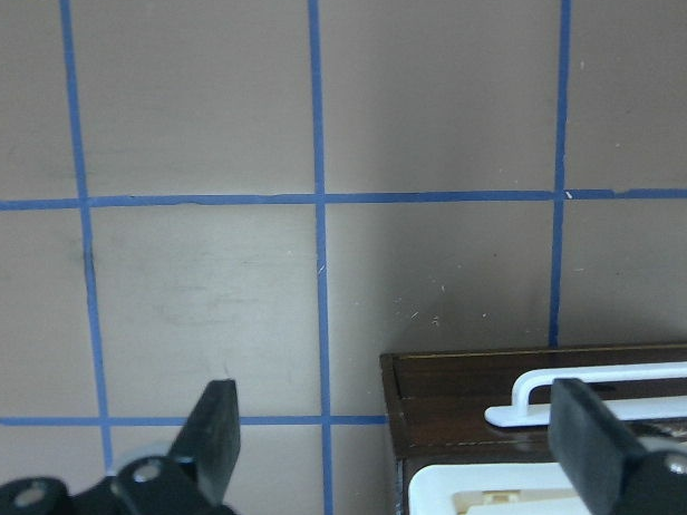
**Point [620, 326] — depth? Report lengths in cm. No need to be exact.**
53

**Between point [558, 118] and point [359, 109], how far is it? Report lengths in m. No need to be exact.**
0.20

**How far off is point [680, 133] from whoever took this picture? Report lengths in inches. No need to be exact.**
20

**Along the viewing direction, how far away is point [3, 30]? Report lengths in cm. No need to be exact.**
51

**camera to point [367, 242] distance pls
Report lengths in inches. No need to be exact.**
21

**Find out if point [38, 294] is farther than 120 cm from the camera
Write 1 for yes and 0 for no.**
0

